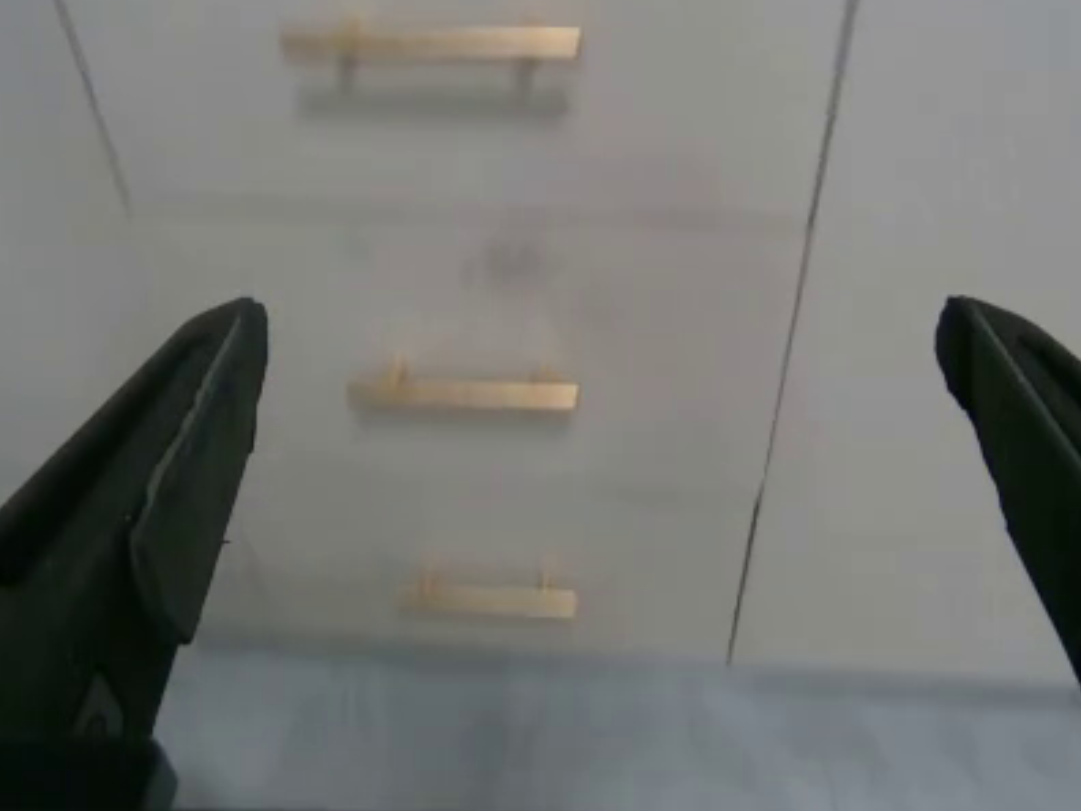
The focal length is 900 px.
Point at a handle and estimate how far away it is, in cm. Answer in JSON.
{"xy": [541, 394], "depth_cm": 59.6}
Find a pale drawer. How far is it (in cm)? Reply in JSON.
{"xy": [634, 307], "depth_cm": 55.5}
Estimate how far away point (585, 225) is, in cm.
52.0
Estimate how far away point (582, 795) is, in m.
0.78
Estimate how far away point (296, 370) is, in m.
0.61
